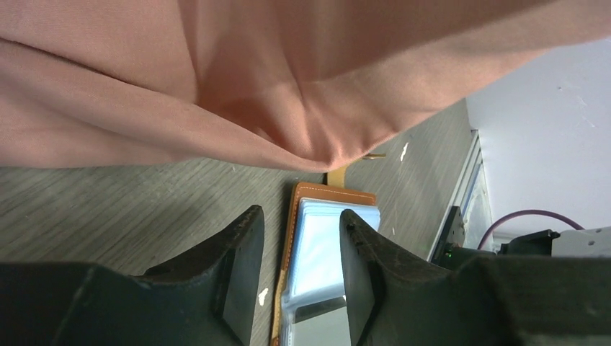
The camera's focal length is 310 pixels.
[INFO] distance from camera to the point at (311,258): 20.5 cm
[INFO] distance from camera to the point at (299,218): 19.9 cm
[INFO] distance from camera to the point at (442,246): 43.2 cm
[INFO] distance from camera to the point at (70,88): 8.8 cm
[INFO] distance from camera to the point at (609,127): 49.5 cm
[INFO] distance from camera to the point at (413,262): 7.9 cm
